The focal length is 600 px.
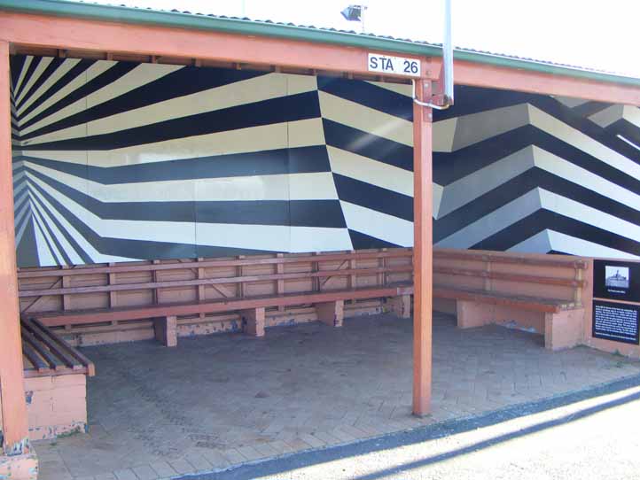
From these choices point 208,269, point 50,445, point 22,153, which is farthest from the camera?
point 208,269

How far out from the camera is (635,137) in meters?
8.20

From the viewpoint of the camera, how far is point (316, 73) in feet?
18.5

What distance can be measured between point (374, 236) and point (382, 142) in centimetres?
142

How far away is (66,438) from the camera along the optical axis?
4461mm

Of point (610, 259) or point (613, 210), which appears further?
point (613, 210)

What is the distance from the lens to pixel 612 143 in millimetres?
8289

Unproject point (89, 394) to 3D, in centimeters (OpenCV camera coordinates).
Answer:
(-209, 140, 549)

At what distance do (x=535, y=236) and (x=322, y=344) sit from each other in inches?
142

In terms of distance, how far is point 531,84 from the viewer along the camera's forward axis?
5.49m

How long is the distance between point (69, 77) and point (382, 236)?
15.7ft

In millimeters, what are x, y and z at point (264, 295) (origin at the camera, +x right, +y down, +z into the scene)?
(-756, 756, 8242)

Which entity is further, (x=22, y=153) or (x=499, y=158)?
(x=499, y=158)

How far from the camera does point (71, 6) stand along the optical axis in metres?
3.58

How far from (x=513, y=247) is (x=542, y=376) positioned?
3340 mm

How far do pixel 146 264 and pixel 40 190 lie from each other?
149 centimetres

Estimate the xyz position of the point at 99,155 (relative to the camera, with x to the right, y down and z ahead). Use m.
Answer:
(-2.57, -0.99, 7.04)

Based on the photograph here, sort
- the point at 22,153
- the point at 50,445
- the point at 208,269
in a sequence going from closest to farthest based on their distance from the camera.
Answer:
the point at 50,445 → the point at 22,153 → the point at 208,269

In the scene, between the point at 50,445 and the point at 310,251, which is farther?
the point at 310,251

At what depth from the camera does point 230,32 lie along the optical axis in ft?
13.5

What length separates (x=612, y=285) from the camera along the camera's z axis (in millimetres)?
6883

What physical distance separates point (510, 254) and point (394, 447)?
4402 mm

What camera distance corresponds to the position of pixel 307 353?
7.02 metres
